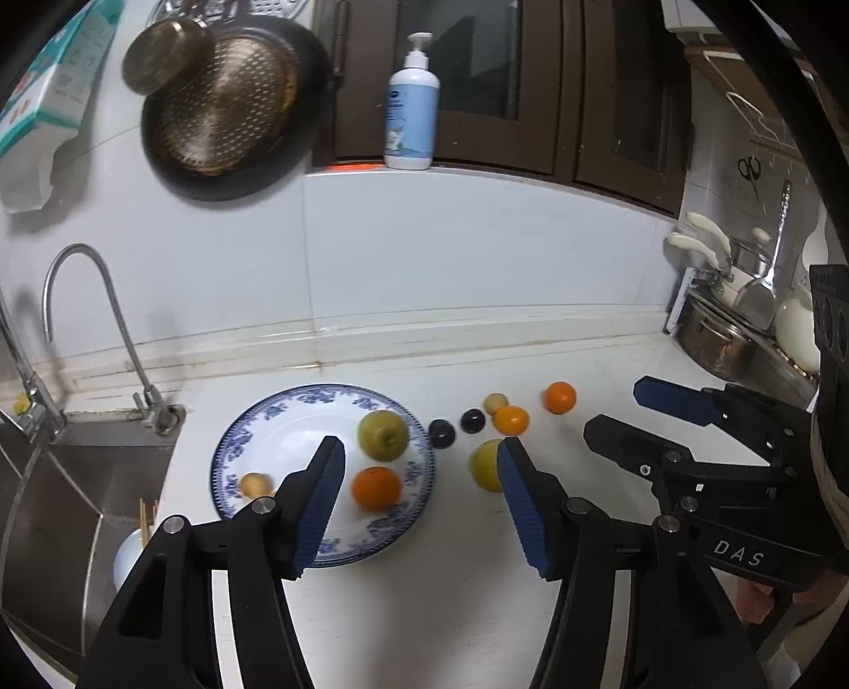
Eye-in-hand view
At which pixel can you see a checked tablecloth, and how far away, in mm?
I can't find the checked tablecloth in this picture.

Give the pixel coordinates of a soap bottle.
column 412, row 106

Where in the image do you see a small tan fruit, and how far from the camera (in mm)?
column 255, row 484, 245 millimetres

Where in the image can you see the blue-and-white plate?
column 266, row 424

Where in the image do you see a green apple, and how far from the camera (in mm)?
column 383, row 435, 285 millimetres

